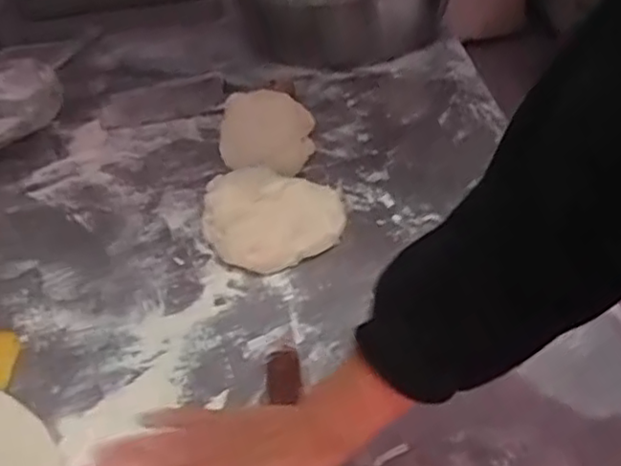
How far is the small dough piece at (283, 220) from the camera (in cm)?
74.8
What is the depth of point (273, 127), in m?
0.849
